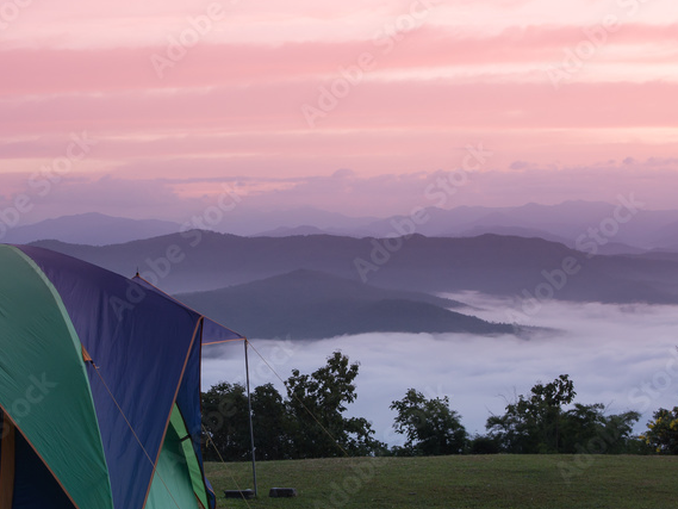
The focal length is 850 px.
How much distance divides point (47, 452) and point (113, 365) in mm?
1171

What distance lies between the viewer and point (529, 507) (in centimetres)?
1082

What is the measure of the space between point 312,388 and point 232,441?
310 centimetres

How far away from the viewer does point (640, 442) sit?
19.4 meters

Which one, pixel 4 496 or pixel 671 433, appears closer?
pixel 4 496

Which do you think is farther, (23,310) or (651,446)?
(651,446)

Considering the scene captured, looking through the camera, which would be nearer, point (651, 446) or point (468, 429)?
point (651, 446)

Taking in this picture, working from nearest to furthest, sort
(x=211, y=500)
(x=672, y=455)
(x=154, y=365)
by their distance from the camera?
(x=154, y=365) < (x=211, y=500) < (x=672, y=455)

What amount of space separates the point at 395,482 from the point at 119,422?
20.6ft

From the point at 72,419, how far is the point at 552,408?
57.8 feet

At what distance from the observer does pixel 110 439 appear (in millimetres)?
6955

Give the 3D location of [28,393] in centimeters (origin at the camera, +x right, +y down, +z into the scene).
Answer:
(-249, 112, 670)

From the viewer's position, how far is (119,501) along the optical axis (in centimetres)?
677

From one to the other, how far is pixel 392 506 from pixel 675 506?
3.50 meters

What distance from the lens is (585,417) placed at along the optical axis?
23158 millimetres

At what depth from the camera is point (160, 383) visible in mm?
8009

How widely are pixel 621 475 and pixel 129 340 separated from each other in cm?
844

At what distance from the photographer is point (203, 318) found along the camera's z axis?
9.12m

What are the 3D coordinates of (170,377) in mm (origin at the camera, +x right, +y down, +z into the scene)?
(-1621, 1184, 8138)

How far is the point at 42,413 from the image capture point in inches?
263

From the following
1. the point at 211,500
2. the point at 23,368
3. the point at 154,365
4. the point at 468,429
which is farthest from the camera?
the point at 468,429

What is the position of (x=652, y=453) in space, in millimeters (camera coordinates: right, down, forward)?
(6286, 4010, 17614)

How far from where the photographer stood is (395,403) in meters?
25.4
